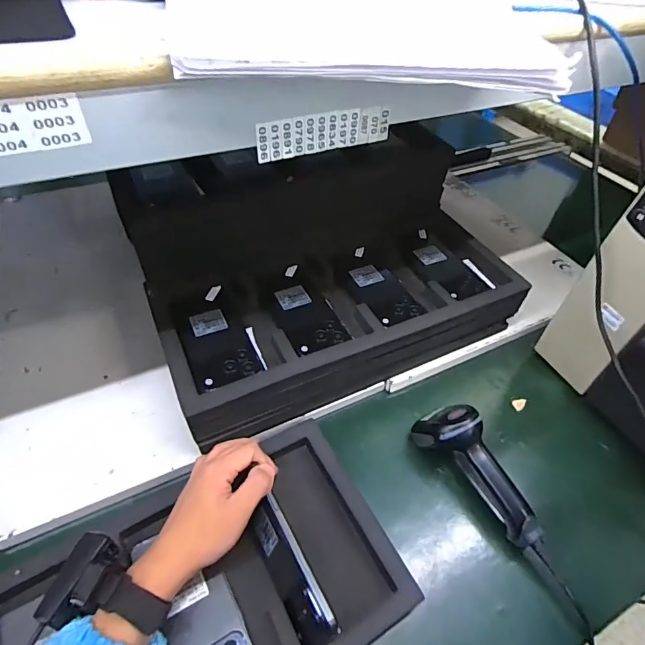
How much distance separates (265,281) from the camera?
0.574 metres

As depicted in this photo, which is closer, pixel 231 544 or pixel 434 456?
pixel 231 544

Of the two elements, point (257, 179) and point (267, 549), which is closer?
point (267, 549)

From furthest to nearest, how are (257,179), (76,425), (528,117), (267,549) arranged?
(528,117) > (257,179) > (76,425) > (267,549)

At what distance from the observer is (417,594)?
39.8 centimetres

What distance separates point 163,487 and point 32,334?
343 millimetres

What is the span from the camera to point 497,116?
1.255 meters

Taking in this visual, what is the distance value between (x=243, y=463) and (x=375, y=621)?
190 millimetres

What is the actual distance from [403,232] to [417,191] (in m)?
0.080

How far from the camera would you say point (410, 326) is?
0.522m

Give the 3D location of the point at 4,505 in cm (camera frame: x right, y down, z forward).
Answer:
(-34.1, 19.6, 44.8)

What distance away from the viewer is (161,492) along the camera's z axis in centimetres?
46.3

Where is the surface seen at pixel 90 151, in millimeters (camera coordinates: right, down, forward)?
(-150, -111, 270)

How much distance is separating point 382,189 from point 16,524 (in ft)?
2.061

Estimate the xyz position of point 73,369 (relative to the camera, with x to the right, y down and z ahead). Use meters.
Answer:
(-0.363, 0.068, 0.611)

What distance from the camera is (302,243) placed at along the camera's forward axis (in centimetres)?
61.3

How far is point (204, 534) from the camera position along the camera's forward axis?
36.3 centimetres

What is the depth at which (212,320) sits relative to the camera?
528 mm

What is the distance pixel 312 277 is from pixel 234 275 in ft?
0.359

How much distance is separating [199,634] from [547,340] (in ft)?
1.812

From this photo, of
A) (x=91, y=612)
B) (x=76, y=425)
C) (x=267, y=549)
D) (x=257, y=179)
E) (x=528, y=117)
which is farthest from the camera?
(x=528, y=117)

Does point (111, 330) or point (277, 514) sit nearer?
point (277, 514)

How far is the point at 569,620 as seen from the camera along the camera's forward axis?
1.360ft
